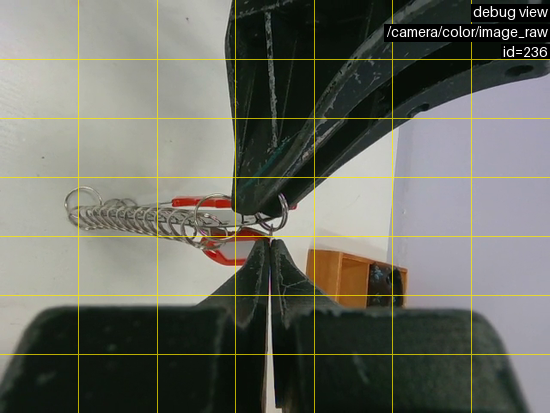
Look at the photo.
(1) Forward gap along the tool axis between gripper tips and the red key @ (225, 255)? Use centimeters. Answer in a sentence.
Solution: Projected onto the approach axis, the distance from the fingertips to the red key @ (225, 255) comes to 1 centimetre.
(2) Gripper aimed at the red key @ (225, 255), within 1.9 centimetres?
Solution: No.
